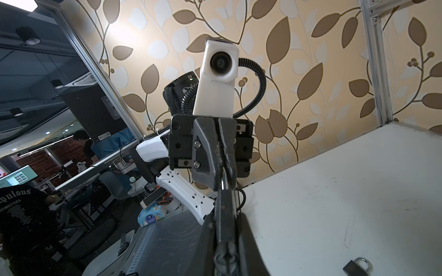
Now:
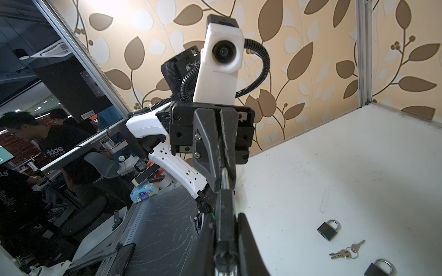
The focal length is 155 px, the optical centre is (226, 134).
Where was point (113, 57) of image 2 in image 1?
[130, 83]
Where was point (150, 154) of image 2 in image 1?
[157, 178]
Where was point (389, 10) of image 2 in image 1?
[401, 29]
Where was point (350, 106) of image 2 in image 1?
[368, 126]
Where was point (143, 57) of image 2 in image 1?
[158, 82]
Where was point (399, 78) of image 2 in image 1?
[422, 95]
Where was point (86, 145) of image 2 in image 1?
[100, 165]
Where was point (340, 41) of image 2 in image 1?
[350, 60]
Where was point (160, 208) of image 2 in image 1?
[166, 234]
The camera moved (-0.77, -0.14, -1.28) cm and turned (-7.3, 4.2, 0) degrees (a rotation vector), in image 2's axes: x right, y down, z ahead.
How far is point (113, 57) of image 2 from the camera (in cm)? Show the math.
Same point in image 1: (130, 83)
Lens distortion: small, but non-square pixels can throw off triangulation
Depth by eye ≈ 60.8 cm
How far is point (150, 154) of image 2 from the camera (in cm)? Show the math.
Same point in image 1: (157, 178)
Lens distortion: small
Corrected for the turn = (157, 178) rotated by (7.3, -4.2, 0) degrees = (145, 158)
Shift in x = 145 - 150 = -5 px, too small to triangulate
Depth by eye ≈ 46.3 cm
